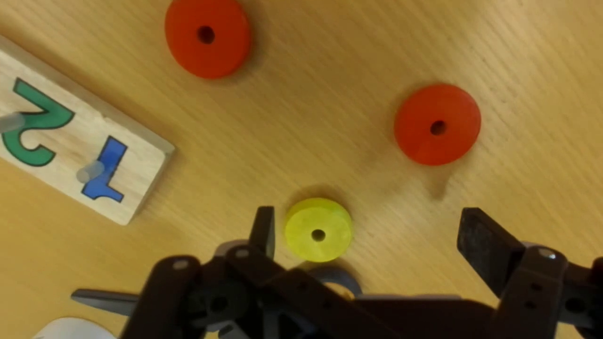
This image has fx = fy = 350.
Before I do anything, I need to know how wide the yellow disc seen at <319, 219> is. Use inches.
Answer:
1.4 in
